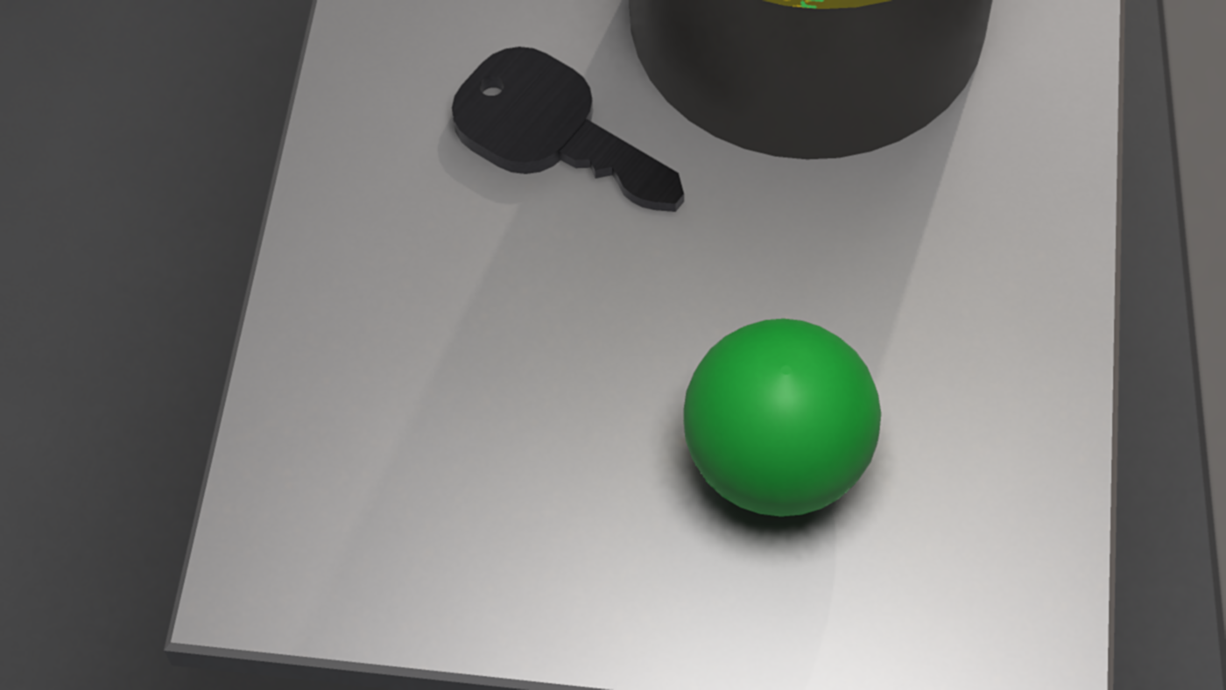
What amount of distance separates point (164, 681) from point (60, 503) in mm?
49

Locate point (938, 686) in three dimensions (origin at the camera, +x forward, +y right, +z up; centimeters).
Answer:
(32.9, 4.6, -4.9)

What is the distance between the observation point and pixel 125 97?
0.55 metres

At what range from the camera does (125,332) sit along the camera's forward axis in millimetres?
521

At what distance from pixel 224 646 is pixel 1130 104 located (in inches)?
11.60

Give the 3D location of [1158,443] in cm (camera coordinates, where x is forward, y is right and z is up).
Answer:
(50.2, 11.9, -2.1)

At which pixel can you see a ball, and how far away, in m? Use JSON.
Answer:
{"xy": [782, 417], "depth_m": 0.320}

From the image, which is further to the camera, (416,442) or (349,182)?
(349,182)

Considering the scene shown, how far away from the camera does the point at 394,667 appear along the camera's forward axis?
0.33 meters

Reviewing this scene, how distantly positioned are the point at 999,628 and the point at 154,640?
216 mm

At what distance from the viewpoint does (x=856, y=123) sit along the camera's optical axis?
365 millimetres

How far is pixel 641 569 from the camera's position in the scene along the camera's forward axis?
33.8 centimetres

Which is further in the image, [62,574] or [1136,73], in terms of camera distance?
[1136,73]

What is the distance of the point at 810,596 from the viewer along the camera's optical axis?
0.34m

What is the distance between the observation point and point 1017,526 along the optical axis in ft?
1.12

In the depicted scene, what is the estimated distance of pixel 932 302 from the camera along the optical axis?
1.179 ft

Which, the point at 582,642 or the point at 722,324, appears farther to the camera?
the point at 722,324
